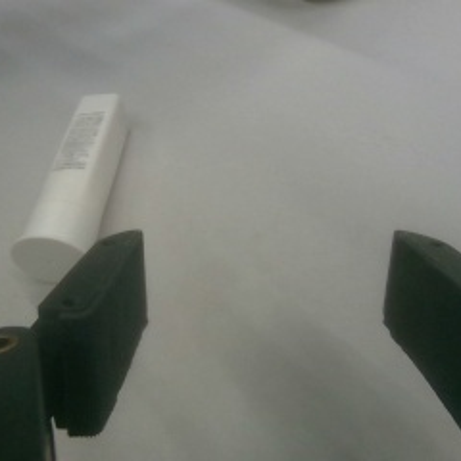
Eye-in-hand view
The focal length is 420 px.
How far away does the white tube sit from the point where this was shot? (in cm) approx. 13.6 cm
How wide is the white tube where the fingers would close on it? (in cm) approx. 2.3 cm
